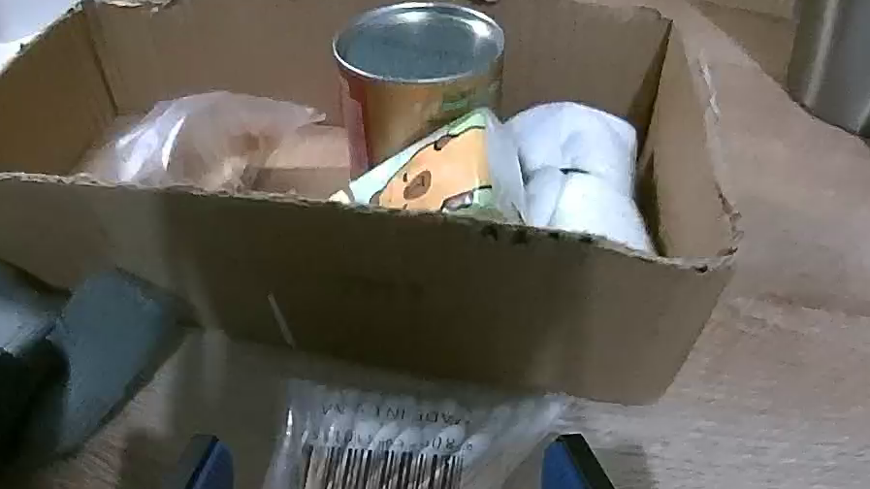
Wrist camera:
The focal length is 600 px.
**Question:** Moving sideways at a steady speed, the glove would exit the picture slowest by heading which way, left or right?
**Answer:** right

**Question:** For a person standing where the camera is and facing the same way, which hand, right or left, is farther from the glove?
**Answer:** right

